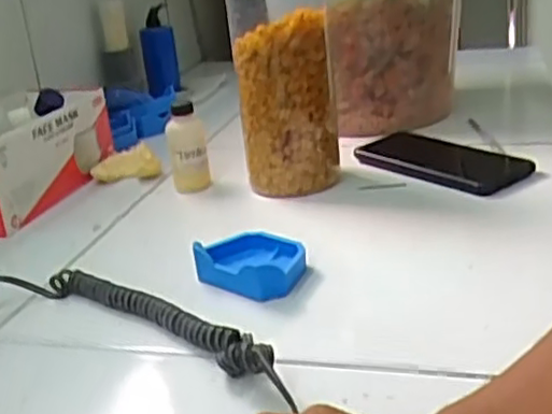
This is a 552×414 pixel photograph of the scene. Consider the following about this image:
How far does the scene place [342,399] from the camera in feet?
1.289

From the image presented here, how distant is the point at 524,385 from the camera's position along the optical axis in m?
0.295

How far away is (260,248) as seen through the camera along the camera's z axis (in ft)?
1.791

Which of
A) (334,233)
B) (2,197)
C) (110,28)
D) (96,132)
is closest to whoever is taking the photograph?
(334,233)

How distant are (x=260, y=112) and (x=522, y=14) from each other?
1869mm

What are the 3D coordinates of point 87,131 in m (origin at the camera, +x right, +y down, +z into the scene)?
(-0.194, -0.078, 0.743)

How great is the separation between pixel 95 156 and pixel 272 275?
1.161 ft

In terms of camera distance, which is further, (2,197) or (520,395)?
(2,197)

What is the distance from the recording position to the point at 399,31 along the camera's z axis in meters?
0.771

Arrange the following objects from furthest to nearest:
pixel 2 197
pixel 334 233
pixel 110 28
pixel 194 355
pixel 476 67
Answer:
pixel 476 67 → pixel 110 28 → pixel 2 197 → pixel 334 233 → pixel 194 355

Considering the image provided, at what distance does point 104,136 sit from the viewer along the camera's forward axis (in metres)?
0.798

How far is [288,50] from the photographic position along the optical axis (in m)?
0.616

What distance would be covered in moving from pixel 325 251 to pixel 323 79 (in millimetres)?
170

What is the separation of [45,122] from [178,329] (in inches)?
12.87

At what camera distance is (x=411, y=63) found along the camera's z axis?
77.2 centimetres

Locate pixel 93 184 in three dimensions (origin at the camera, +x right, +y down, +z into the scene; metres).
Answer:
(-0.187, -0.023, 0.738)

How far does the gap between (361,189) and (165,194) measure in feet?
0.613

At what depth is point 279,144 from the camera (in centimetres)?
64.1

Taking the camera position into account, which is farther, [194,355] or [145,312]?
[145,312]

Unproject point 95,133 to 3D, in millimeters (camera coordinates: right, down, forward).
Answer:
(-190, -77, 760)

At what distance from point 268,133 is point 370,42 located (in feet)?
0.677

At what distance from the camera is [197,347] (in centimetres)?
43.9

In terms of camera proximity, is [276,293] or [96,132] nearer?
[276,293]
